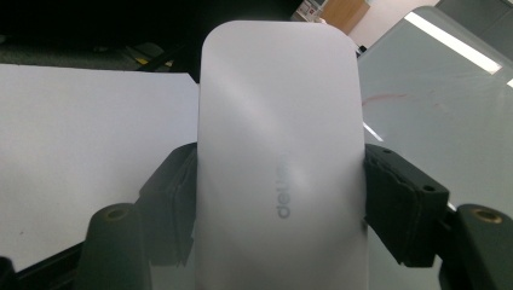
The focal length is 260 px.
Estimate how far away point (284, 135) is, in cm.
8.9
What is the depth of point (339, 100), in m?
0.091
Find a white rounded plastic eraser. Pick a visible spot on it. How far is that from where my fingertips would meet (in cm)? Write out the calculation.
Where the fingertips would meet: at (276, 160), depth ≈ 11.2 cm
White rounded plastic eraser: at (280, 238), depth ≈ 8.5 cm
Ahead = object depth - fingertip depth = 8.5 - 11.2 = -2.7 cm
Right of the fingertips ≈ -0.1 cm
Down from the fingertips ≈ 2.4 cm
Distance = √(ahead² + right² + down²) = √((-2.7)² + (-0.1)² + 2.4²) = 3.6 cm
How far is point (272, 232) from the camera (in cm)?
8.5
